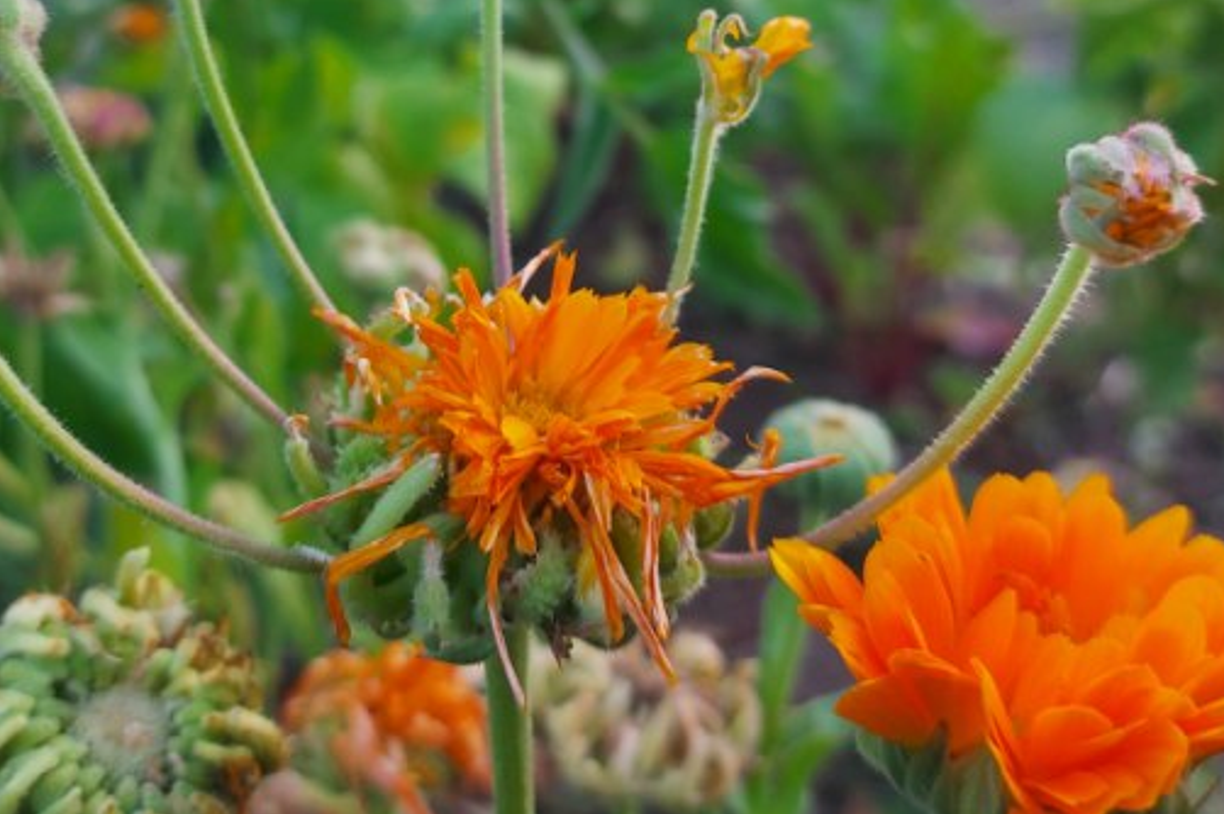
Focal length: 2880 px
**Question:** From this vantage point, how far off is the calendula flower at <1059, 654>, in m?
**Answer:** 0.26 m.

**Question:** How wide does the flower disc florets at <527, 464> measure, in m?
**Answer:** 0.05 m.

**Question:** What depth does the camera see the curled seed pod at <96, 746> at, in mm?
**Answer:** 291 mm.

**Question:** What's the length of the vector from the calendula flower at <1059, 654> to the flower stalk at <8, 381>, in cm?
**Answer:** 10 cm.

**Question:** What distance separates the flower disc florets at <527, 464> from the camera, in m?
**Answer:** 0.26 m.

